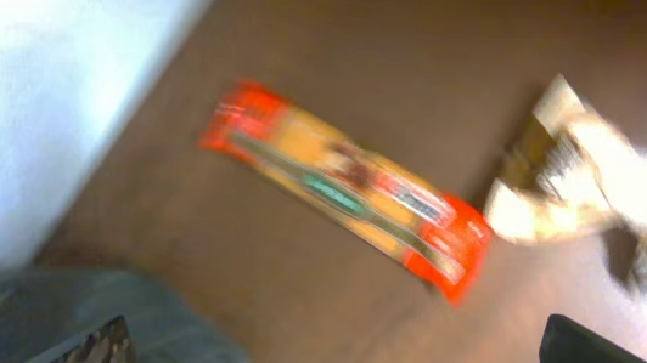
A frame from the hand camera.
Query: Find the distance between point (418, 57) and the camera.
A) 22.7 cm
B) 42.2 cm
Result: B
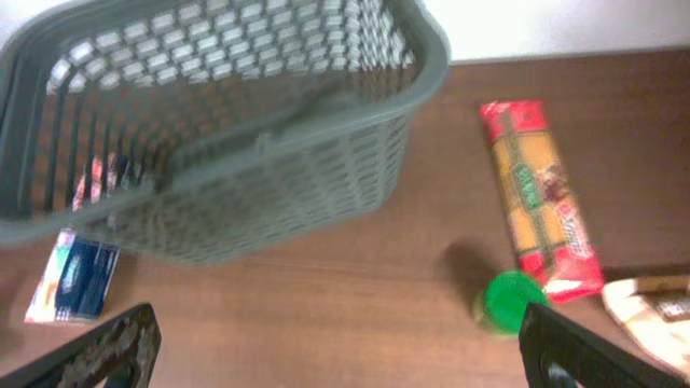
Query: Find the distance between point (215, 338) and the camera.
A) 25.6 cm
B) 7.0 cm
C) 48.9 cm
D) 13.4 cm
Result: C
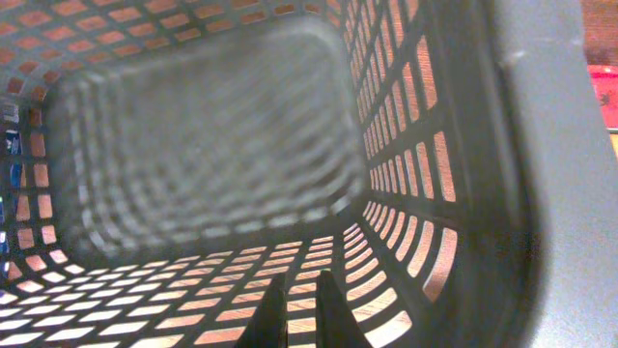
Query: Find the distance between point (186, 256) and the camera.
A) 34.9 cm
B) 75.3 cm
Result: A
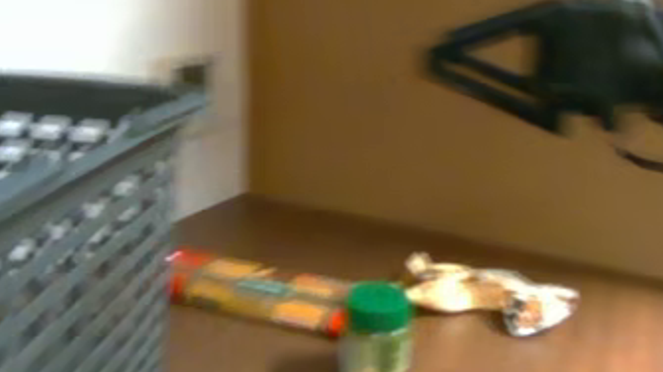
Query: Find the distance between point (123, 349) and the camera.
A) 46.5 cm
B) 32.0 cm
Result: A
